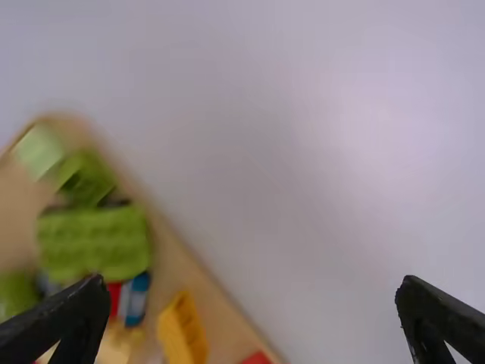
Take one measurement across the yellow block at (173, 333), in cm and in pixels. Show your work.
Real size ~ 3.6 cm
Edges: (159, 339), (201, 324)
Size in the image = sqrt((201 - 159)**2 + (339 - 324)**2) = 45 px
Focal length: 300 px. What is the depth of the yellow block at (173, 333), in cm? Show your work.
Distance = focal length * real size / size in the image = 300 * 3.6 / 45 = 24.0 cm
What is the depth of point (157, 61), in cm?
22.8
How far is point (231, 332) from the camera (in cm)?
25.1
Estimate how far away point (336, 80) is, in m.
0.210
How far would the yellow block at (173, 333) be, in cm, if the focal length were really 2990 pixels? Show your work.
Distance = focal length * real size / size in the image = 2990 * 3.6 / 45 = 239.2 cm
